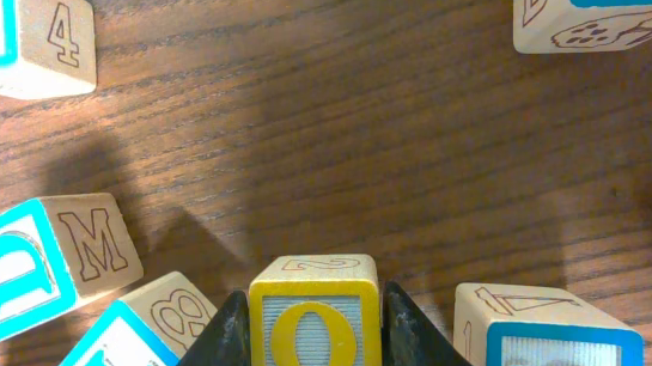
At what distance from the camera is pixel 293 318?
8.6 cm

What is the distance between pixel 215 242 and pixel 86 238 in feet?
0.12

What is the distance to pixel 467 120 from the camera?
0.11 metres

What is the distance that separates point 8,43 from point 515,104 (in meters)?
0.14

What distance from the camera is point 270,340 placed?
0.09m

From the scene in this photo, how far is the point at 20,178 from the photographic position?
0.422 feet

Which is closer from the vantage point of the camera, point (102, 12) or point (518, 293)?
point (518, 293)

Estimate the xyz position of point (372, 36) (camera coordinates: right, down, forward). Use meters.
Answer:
(0.014, -0.044, 0.116)

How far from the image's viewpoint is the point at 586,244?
110mm

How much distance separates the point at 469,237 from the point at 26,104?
152mm

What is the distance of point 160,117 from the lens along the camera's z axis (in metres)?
0.12

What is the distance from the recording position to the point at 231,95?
12.1 centimetres

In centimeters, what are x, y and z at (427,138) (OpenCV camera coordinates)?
(3.0, -1.3, 11.5)

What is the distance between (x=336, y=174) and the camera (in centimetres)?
11.7

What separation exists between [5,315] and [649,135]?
177 mm

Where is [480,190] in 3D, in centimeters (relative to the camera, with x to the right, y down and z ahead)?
(4.4, 0.2, 11.3)

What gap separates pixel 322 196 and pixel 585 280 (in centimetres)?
7.7

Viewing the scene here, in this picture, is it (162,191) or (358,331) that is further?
(162,191)

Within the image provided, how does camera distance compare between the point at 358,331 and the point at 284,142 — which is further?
the point at 284,142

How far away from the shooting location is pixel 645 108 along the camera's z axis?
0.11 metres

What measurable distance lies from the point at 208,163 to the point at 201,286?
0.04m
